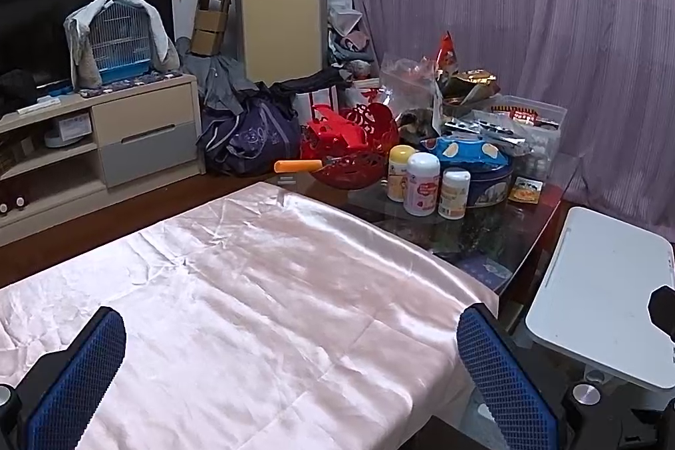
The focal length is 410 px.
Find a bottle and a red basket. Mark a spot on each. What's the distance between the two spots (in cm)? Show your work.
Bottle: at (424, 169), depth: about 67.1 cm
Red basket: at (358, 169), depth: about 74.8 cm
Difference across the image: about 10.4 cm
Depth difference = 74.8 - 67.1 = 7.7 cm
Distance = sqrt(difference across the image^2 + depth difference^2) = sqrt(10.4^2 + 7.7^2) = 12.9 cm
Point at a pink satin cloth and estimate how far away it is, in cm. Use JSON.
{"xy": [291, 337], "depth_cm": 45.9}
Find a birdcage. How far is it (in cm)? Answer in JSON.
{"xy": [121, 40], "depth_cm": 157.3}
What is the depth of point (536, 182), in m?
0.808
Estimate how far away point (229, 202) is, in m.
0.769
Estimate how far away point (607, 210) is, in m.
1.380
